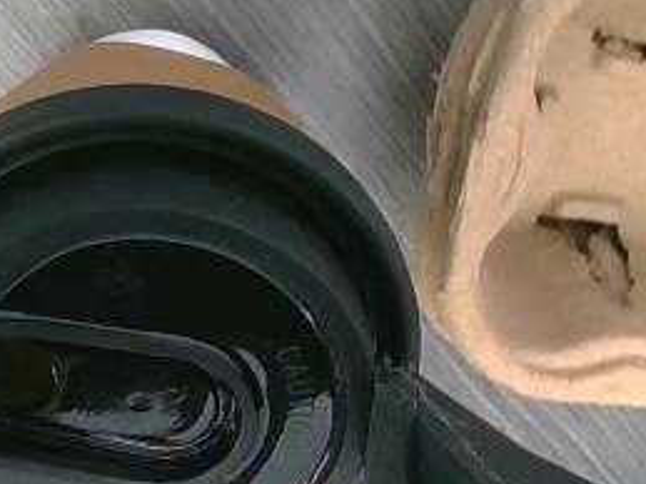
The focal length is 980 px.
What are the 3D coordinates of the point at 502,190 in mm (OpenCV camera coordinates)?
(35, -10, 205)

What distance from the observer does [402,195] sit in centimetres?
26.8

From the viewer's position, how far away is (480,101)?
198mm

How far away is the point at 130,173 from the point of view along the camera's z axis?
0.13 meters

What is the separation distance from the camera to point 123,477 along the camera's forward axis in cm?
14.3

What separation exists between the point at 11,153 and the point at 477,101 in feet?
0.32

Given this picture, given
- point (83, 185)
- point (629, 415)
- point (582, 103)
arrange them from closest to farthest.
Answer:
point (83, 185) < point (582, 103) < point (629, 415)

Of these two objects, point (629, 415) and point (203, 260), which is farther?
point (629, 415)

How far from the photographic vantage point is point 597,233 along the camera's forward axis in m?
0.26

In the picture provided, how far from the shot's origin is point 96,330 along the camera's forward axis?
0.438ft

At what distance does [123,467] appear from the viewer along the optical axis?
14.3cm

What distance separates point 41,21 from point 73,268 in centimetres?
11.8

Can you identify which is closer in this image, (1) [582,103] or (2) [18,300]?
(2) [18,300]

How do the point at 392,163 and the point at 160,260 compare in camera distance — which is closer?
the point at 160,260

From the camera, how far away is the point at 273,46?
0.797 feet

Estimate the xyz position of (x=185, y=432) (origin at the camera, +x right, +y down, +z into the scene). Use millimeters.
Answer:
(-20, 28, 143)

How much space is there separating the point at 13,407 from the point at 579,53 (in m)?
0.16

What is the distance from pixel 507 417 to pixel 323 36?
0.433 feet

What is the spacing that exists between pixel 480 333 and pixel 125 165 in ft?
0.35

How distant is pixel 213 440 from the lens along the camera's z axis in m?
0.14

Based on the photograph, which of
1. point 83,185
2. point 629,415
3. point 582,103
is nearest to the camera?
point 83,185

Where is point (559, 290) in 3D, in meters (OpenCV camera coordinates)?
(0.054, 0.012, 0.239)
